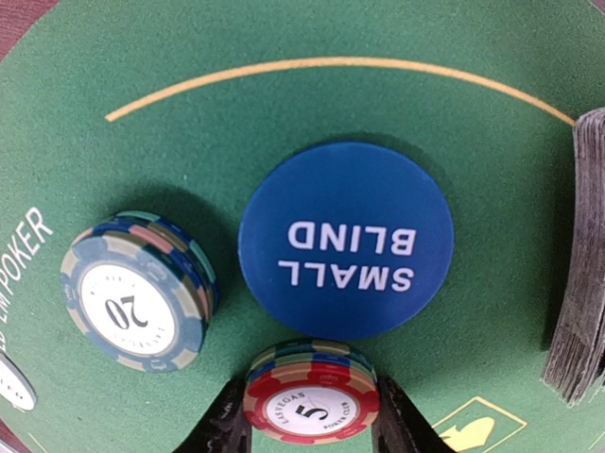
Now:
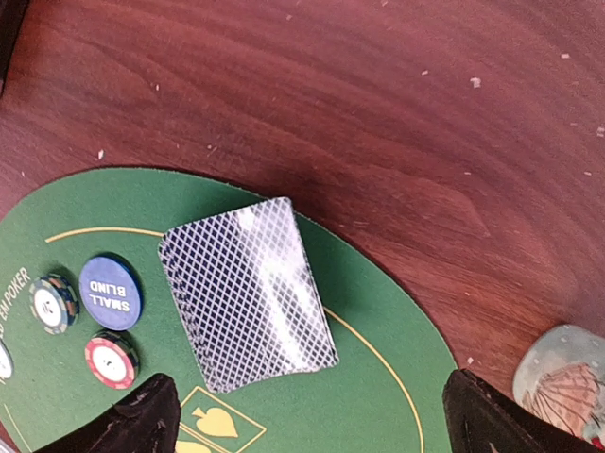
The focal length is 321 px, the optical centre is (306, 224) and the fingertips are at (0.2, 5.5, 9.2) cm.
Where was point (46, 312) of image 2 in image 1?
[123, 325]
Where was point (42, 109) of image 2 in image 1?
out of view
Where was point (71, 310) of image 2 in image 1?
[207, 309]
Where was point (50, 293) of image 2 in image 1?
[137, 274]
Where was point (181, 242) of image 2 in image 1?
out of view
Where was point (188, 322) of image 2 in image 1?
out of view
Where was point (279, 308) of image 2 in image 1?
out of view
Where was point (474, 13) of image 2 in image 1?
out of view
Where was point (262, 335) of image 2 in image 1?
out of view
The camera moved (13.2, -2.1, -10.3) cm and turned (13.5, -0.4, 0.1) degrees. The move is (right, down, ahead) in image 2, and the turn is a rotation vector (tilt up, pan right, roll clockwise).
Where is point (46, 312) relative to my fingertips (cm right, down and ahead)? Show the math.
Match in image 1: (123, 325)
Lens distortion: too large to triangulate
Estimated depth ≈ 16.2 cm
Right of the camera ≈ -17.6 cm
Down from the camera ≈ 6.0 cm
From the fingertips = (right, down, depth) − fingertips = (-17.6, 6.0, 16.2) − (0.2, 5.5, 9.2) = (-17.8, 0.5, 7.0) cm
Between the fingers? no
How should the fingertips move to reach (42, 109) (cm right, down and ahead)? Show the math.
Match in image 1: out of view, so can't triangulate
Estimated depth ≈ 15.9 cm
Right of the camera ≈ -18.3 cm
Down from the camera ≈ -8.0 cm
From the fingertips = (right, down, depth) − fingertips = (-18.3, -8.0, 15.9) − (0.2, 5.5, 9.2) = (-18.5, -13.5, 6.7) cm
Between the fingers? no
